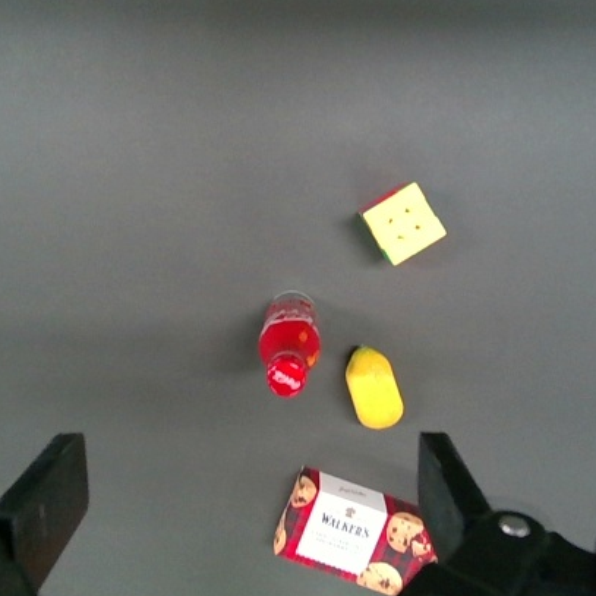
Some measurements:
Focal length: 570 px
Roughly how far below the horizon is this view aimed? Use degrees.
79°
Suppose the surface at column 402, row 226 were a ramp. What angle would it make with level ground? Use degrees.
2°
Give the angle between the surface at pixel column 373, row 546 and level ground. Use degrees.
1°
